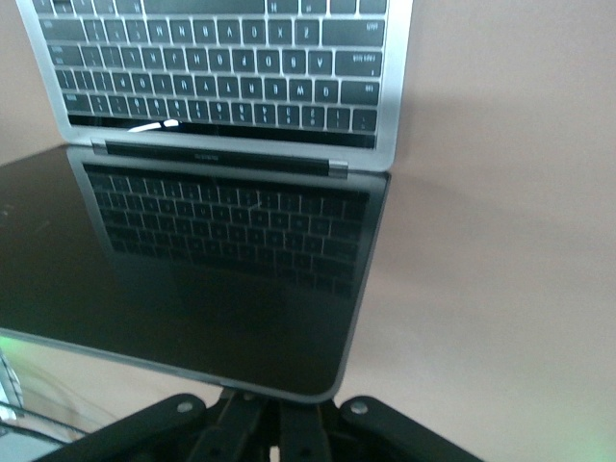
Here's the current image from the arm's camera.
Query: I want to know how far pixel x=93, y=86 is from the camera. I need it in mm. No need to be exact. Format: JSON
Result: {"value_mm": 308}
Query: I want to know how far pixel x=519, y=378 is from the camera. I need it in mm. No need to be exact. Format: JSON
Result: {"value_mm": 349}
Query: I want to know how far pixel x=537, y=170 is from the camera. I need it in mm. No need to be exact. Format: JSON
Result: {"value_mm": 259}
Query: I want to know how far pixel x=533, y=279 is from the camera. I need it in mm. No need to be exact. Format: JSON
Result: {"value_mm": 298}
